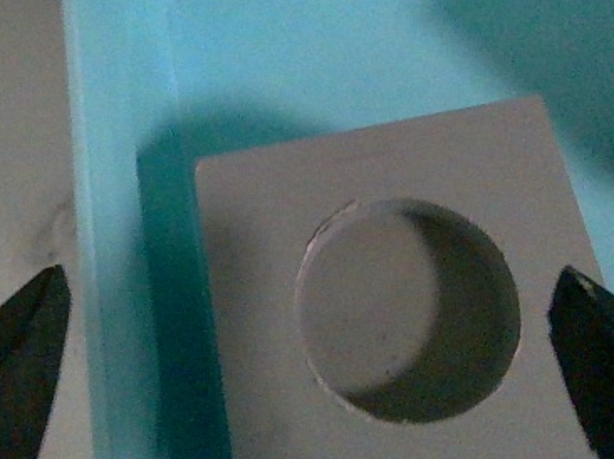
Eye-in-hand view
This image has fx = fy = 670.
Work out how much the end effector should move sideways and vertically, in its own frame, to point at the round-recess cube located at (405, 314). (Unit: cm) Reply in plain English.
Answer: In the gripper's own frame, pointing the fingers straight at the round-recess cube located at (405, 314) calls for a shift of 3.2 centimetres right and 4.9 centimetres down.
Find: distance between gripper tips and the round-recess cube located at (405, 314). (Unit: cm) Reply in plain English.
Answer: Straight-line range from the fingertips to the round-recess cube located at (405, 314): 7.1 centimetres.
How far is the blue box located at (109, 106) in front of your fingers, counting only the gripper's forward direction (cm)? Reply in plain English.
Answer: The forward distance from the fingertips along the tool axis to the blue box located at (109, 106) is 8.4 centimetres.
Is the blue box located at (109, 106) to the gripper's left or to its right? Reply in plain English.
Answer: Compared with the jaws, the blue box located at (109, 106) is off to the left.
